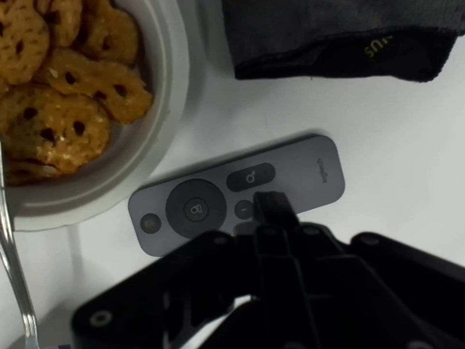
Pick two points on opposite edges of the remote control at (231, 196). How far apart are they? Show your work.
Actual size ≈ 14.0 cm
Opposite edges: (134, 227), (339, 163)
Apparent size = sqrt((339 - 134)^2 + (227 - 163)^2) = 215 px
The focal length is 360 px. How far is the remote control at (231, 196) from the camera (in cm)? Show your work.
Depth = focal length * actual size / apparent size = 360 * 14.0 / 215 = 23.4 cm
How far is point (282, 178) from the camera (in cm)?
23.2
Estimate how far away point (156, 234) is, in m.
0.230
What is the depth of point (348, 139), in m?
0.238
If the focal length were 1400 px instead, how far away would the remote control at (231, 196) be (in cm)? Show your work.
Depth = focal length * actual size / apparent size = 1400 * 14.0 / 215 = 91.2 cm
